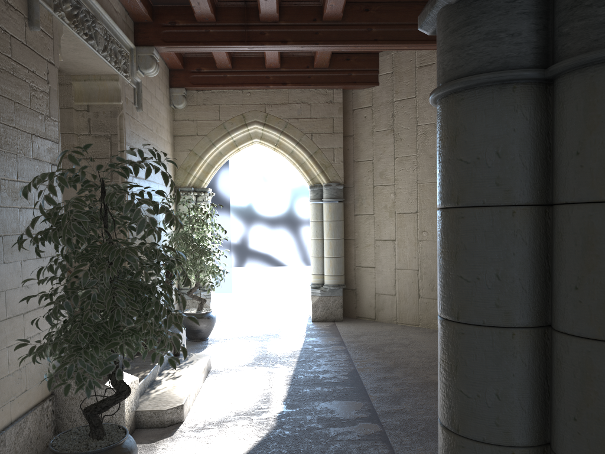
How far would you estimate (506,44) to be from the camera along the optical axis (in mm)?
966

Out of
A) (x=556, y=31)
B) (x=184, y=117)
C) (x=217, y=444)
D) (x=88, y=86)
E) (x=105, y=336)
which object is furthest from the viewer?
(x=184, y=117)

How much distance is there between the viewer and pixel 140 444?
303 centimetres

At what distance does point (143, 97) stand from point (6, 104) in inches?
105

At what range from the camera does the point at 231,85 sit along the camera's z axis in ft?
20.9

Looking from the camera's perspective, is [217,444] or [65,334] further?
[217,444]

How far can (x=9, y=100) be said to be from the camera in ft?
8.61

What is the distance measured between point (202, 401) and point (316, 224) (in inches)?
137

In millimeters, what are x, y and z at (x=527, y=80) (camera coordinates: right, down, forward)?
(416, -317, 969)

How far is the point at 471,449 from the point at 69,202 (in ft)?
5.80

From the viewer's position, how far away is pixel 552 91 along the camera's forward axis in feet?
3.23

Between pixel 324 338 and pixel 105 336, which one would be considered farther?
pixel 324 338

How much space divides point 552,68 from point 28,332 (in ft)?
9.01

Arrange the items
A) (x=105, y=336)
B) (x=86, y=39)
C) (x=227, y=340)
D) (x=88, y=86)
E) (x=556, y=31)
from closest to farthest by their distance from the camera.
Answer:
(x=556, y=31) < (x=105, y=336) < (x=86, y=39) < (x=88, y=86) < (x=227, y=340)

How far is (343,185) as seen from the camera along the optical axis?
6600mm

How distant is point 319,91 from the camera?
656cm

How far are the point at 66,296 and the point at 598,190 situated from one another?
6.62 feet

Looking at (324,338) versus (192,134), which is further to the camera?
(192,134)

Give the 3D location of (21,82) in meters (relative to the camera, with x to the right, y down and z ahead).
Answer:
(-1.48, -0.89, 2.75)

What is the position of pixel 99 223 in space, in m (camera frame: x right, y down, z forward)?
(-0.86, -0.12, 2.22)

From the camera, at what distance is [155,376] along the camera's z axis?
3.93 meters

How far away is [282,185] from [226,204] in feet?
3.15

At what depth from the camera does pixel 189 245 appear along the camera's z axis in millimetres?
5368
